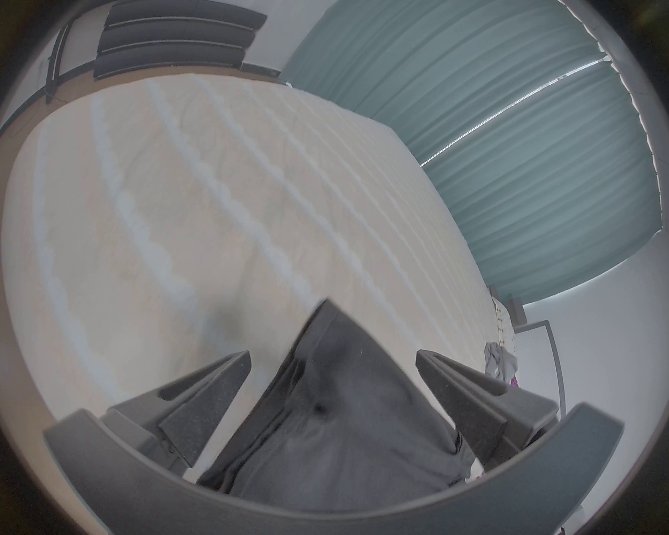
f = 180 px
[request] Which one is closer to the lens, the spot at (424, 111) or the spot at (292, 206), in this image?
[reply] The spot at (292, 206)
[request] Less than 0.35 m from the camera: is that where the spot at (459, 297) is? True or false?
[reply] False
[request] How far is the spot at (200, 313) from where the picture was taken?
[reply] 0.102 m
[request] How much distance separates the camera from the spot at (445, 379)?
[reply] 0.064 m
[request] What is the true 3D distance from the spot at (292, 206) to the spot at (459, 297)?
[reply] 0.542 m
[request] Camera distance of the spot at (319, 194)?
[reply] 0.228 m
